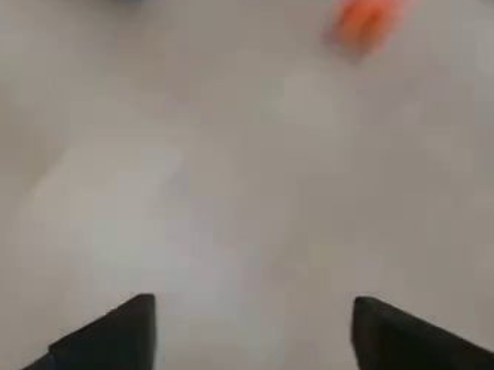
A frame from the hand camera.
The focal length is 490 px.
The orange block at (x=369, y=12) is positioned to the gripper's right.
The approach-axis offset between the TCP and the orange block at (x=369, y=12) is 24.2cm.
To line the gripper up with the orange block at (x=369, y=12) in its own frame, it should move 8.7cm right and 7.8cm up.
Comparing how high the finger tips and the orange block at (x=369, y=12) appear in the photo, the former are lower.
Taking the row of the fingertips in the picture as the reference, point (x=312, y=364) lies below it.
